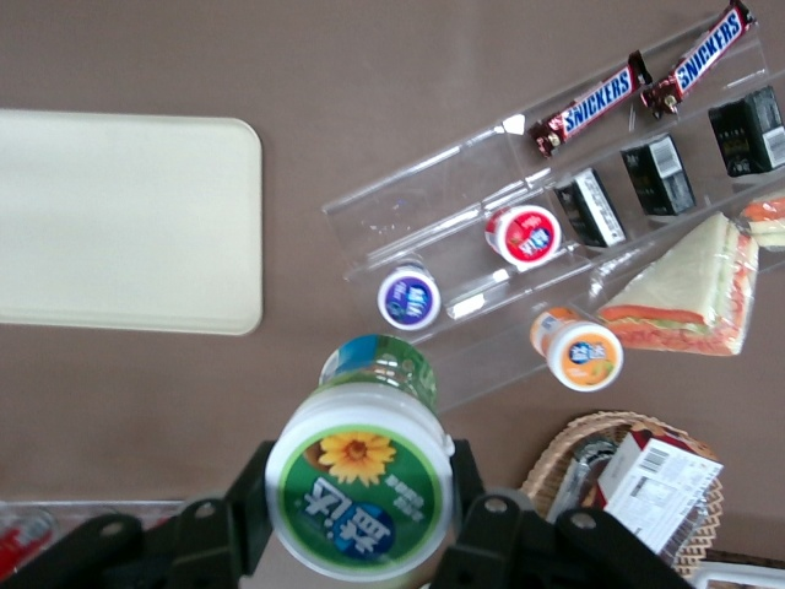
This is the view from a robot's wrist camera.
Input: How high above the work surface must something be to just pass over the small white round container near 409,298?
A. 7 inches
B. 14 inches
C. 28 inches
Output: A.
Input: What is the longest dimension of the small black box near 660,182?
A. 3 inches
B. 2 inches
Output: A.
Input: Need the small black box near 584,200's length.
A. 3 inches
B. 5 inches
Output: A.
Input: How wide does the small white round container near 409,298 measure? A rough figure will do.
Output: 2 inches.
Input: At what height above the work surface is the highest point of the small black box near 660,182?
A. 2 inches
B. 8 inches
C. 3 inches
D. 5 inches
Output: D.
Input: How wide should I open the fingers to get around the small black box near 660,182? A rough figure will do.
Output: 2 inches.
